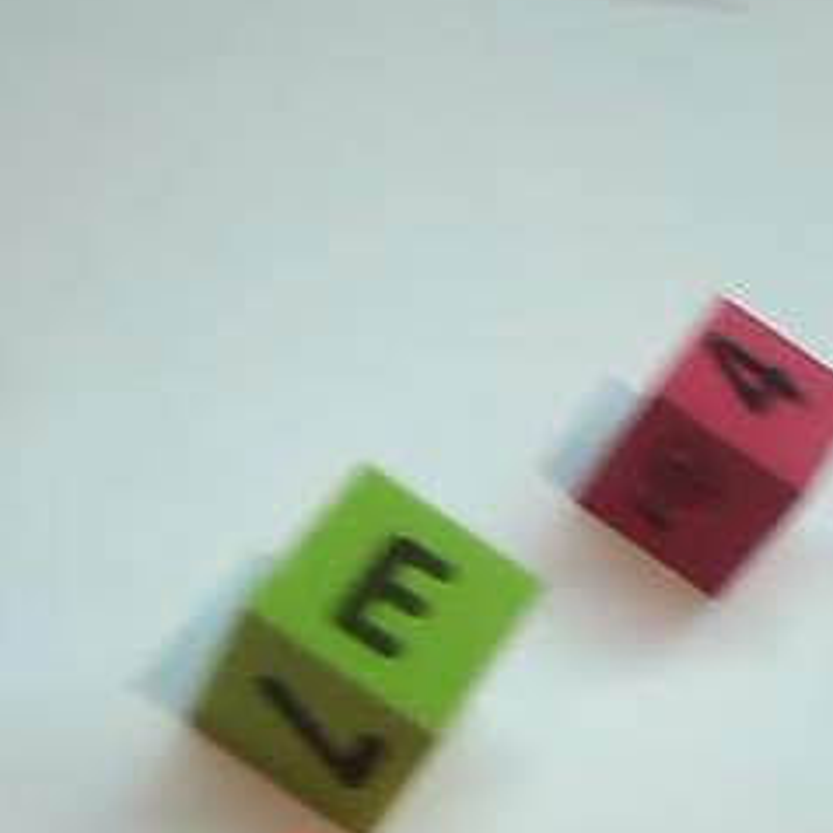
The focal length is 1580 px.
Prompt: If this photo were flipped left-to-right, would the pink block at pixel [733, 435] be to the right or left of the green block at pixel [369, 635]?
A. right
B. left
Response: B

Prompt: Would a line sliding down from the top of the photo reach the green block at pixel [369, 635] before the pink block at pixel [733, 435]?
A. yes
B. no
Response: B

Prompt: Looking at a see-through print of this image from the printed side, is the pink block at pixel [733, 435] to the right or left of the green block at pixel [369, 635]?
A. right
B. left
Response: A

